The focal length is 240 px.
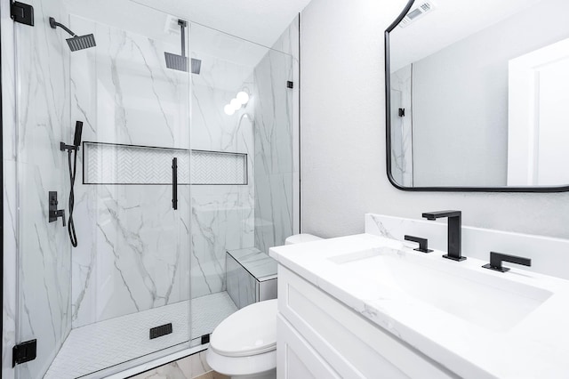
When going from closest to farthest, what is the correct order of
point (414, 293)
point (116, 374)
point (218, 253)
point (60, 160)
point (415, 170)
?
point (414, 293) < point (415, 170) < point (116, 374) < point (60, 160) < point (218, 253)

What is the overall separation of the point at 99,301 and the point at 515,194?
96.3 inches

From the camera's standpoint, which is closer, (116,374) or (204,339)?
(116,374)

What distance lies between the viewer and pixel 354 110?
1.27m

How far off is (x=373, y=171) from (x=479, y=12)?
66 cm

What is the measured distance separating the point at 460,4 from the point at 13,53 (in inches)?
75.6

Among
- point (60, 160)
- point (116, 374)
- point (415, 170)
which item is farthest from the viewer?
point (60, 160)

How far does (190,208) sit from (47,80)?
3.79 feet

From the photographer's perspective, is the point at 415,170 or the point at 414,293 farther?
the point at 415,170

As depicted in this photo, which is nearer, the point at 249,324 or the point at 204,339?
the point at 249,324

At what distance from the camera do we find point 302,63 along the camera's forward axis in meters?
1.76

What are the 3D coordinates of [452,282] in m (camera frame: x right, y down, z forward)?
(0.49, 0.27, 0.69)

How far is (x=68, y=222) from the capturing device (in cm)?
162

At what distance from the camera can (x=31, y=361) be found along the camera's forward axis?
1.18 m

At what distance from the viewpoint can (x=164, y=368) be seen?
136 cm

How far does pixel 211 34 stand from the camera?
1831mm

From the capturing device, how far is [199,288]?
6.46ft

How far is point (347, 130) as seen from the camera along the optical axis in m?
1.33

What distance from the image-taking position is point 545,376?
10.8 inches

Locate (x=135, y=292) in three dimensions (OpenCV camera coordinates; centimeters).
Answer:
(-117, 80, 185)

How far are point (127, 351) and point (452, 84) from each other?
2173 mm

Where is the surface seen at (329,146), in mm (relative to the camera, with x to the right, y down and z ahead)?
(281, -270, 1477)

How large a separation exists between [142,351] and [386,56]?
2.12m
